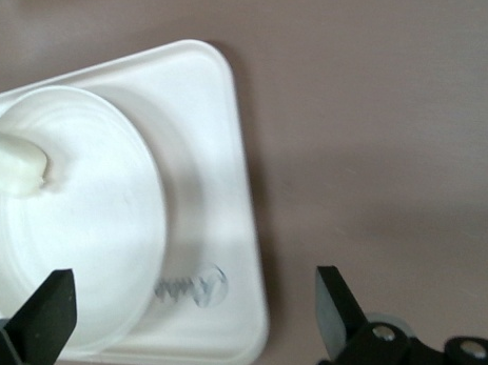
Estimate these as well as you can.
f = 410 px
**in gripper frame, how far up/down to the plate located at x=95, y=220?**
down by 3.1cm

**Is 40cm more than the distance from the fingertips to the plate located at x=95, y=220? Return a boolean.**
true

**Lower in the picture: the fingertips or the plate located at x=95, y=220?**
the fingertips

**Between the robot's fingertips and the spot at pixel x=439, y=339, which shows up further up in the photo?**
the robot's fingertips

